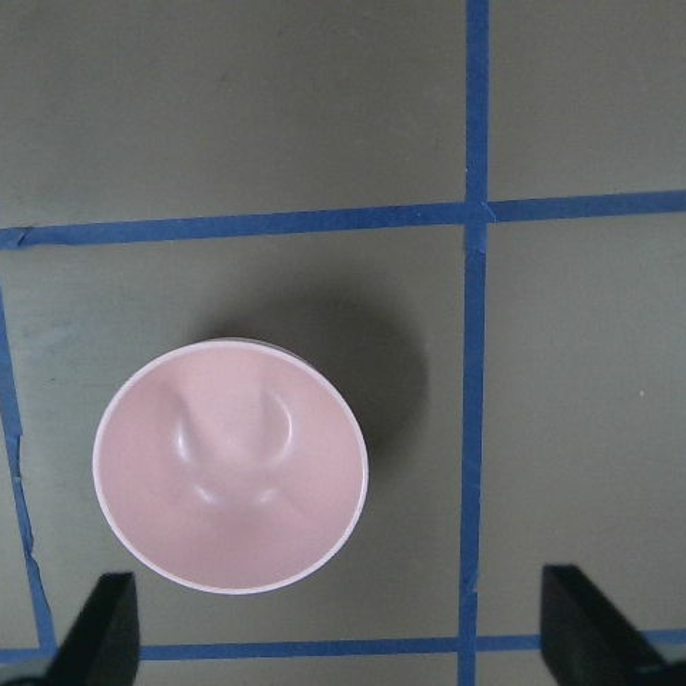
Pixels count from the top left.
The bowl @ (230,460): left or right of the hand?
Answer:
To center on the bowl @ (230,460), the arm must translate left.
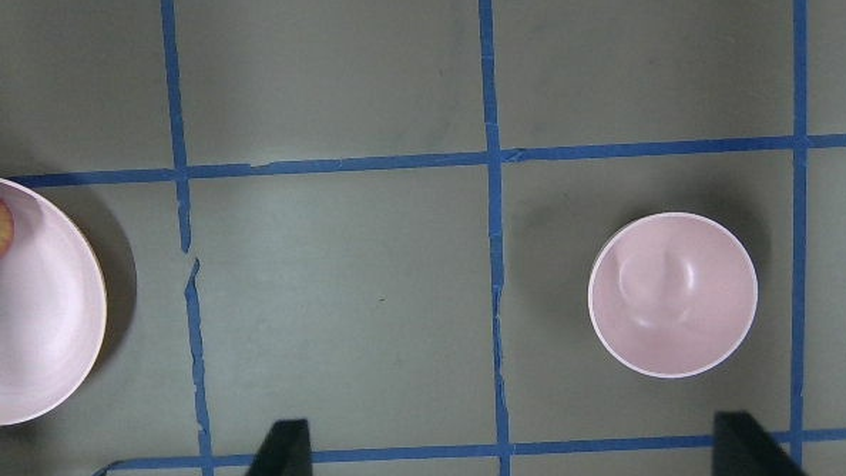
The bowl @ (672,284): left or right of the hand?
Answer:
To center on the bowl @ (672,284), the arm must translate right.
